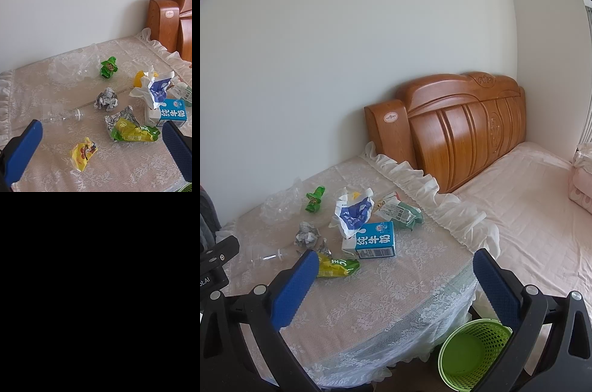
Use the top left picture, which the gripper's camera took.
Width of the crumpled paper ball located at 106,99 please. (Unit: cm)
6.3 centimetres or so.
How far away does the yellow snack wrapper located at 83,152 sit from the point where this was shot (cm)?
Maybe 28.3 centimetres.
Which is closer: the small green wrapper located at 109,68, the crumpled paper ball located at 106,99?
The crumpled paper ball.
